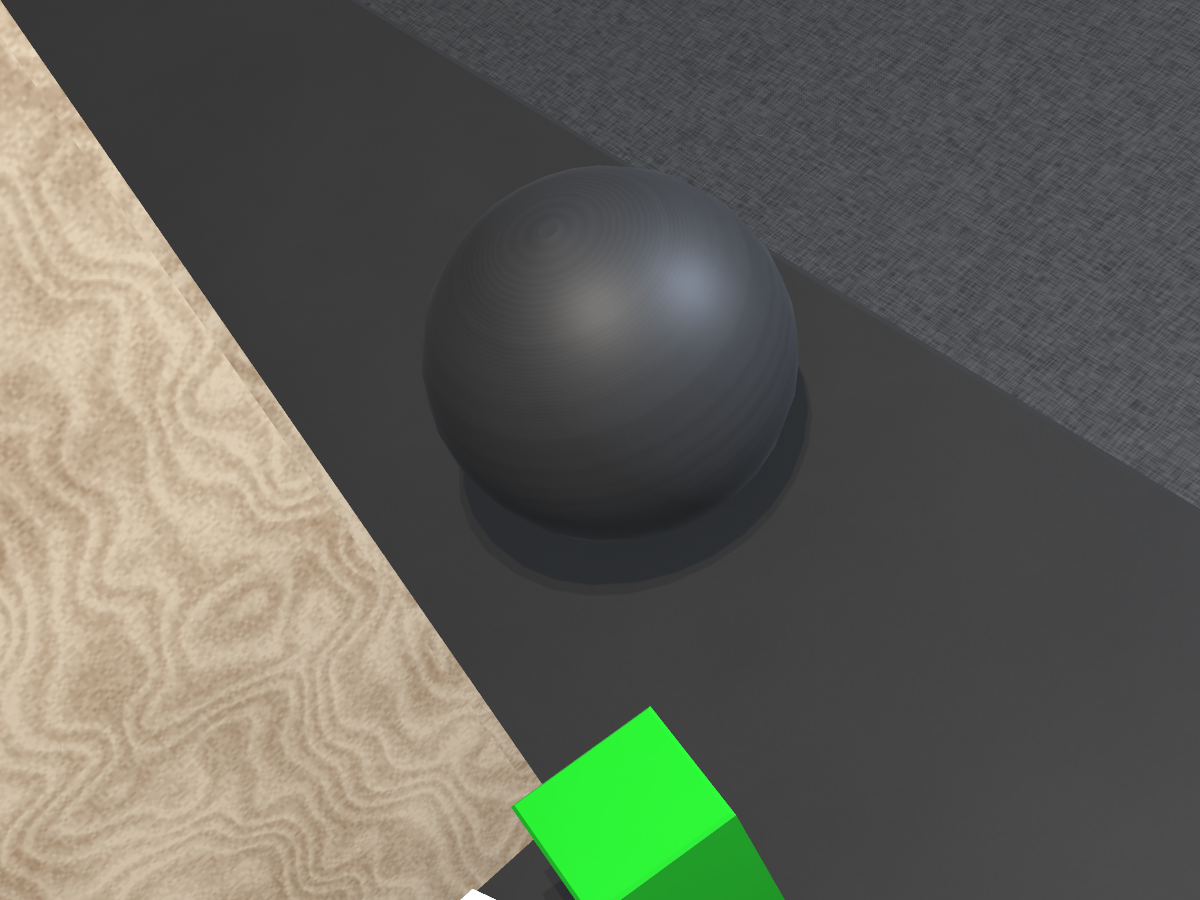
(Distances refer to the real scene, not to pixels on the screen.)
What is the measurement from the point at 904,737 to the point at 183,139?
267 millimetres

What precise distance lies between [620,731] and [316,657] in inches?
2.13

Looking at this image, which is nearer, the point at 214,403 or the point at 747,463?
the point at 214,403

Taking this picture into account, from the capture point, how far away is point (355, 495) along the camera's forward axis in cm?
49.4

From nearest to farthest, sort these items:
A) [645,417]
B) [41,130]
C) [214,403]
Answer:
1. [41,130]
2. [214,403]
3. [645,417]

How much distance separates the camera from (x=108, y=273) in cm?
30.7

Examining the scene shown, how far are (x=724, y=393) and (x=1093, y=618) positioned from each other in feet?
0.255

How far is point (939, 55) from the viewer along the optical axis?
1628 millimetres

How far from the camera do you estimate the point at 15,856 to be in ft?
1.149

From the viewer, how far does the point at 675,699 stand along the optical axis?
43.7 cm

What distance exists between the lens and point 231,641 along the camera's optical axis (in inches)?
13.98

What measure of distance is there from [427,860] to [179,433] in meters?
0.116

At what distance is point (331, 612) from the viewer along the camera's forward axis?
14.38 inches

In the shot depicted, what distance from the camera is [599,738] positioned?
43.7cm

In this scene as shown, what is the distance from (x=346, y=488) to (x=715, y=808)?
0.151 meters

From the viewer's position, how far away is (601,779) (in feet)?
1.260

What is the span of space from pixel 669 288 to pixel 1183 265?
1.096 m

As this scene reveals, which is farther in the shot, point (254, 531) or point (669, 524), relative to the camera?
point (669, 524)

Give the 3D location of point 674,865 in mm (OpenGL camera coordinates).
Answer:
(12, -66, -372)

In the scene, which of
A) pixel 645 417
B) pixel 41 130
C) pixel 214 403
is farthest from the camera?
pixel 645 417

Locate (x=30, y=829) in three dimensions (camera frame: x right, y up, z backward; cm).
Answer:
(-8.5, -5.7, -34.9)

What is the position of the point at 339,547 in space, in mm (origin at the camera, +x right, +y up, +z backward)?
(-40, -15, -359)
